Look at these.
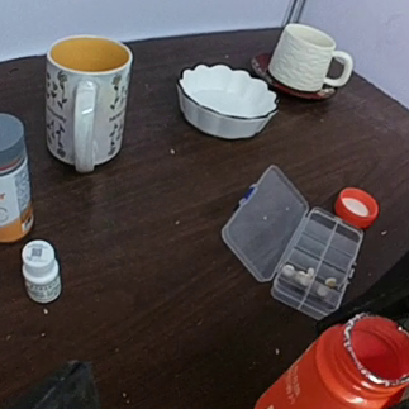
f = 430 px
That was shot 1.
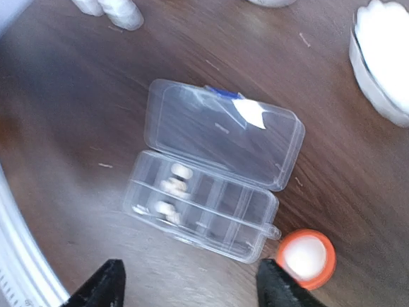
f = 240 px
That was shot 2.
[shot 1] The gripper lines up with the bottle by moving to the right.
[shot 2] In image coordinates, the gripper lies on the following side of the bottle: right.
